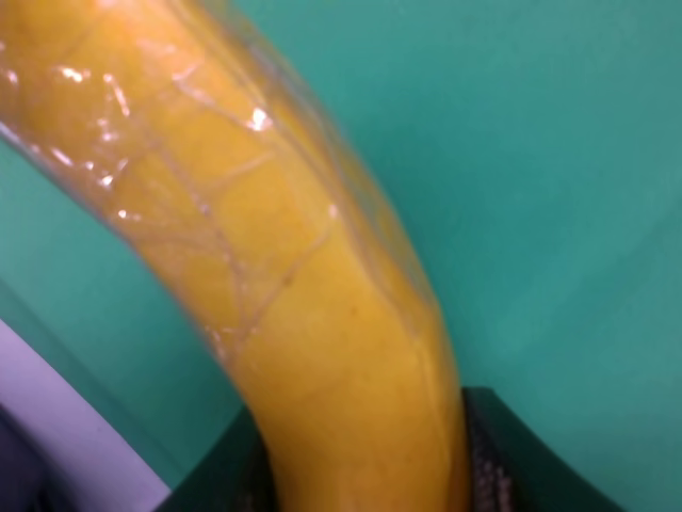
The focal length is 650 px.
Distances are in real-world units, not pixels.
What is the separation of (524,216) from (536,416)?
95 mm

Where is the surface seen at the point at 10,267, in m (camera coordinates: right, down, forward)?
(-0.157, 0.005, 0.308)

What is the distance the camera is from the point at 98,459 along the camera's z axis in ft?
1.061

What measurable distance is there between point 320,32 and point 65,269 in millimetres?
160

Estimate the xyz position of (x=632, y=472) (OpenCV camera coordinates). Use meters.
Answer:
(0.137, 0.102, 0.310)

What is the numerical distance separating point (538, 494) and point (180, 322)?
0.807 ft

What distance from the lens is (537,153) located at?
0.285m

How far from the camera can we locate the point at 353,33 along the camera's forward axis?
0.279 m

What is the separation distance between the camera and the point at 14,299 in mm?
311

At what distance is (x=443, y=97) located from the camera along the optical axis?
0.283m

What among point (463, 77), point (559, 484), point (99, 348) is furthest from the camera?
point (99, 348)

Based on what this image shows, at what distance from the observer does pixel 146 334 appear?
31.1cm

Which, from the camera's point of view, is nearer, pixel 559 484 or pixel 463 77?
pixel 559 484

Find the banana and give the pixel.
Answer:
(276,277)

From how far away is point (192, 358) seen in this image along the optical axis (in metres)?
0.311

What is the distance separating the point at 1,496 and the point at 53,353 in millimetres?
68

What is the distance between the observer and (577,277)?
0.294 metres
